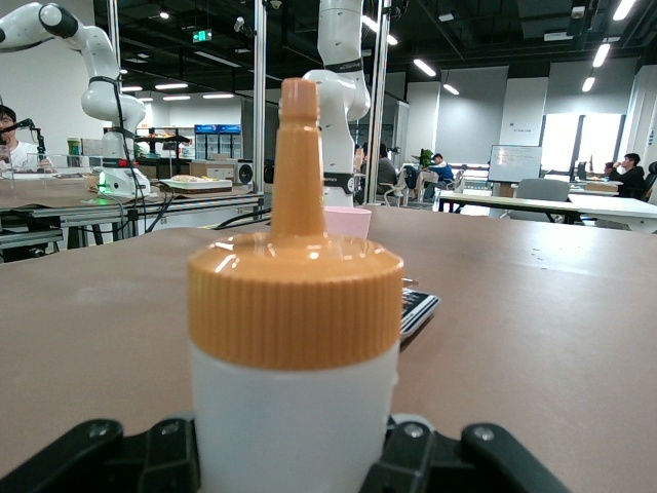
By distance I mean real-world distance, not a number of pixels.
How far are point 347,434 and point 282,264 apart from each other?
41 mm

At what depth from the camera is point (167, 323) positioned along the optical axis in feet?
1.416

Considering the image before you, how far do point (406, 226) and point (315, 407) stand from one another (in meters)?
1.134

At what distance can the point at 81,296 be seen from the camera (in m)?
0.491

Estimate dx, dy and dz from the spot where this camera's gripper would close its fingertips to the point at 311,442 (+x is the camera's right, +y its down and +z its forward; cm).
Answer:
(0.7, -1.9, -8.2)

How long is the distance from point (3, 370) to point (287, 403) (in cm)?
36.4

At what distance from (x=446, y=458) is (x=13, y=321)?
1.563ft

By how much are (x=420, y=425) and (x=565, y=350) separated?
382 mm

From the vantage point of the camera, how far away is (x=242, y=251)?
0.089 meters

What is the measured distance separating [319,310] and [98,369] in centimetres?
33.3

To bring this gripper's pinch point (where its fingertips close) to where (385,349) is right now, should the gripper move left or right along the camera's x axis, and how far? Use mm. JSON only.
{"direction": "right", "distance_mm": 23}

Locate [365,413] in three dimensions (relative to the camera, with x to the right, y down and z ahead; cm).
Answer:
(0.8, 3.9, 9.2)

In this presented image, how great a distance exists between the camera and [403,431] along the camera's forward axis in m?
0.108

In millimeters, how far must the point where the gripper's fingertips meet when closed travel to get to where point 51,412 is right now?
224

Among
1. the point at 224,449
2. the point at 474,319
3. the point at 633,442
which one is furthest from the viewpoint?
the point at 474,319

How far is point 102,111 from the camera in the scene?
145.3cm

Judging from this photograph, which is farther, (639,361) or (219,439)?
(639,361)

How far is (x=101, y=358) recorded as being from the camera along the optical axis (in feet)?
1.146

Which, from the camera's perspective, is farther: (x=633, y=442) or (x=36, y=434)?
(x=633, y=442)

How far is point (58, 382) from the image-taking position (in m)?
0.311

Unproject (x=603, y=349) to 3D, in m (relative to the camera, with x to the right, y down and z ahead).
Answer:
(0.294, 0.110, 0.425)

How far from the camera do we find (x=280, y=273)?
0.079 metres

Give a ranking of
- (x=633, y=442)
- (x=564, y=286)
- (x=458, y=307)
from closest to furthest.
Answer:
(x=633, y=442) → (x=458, y=307) → (x=564, y=286)

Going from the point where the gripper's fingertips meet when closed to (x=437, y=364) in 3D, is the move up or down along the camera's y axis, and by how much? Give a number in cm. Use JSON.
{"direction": "down", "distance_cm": 4.9}

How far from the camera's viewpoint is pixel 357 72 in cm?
100.7

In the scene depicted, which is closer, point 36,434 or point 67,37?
point 36,434

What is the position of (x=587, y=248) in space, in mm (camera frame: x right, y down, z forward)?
(659, -1, 1013)
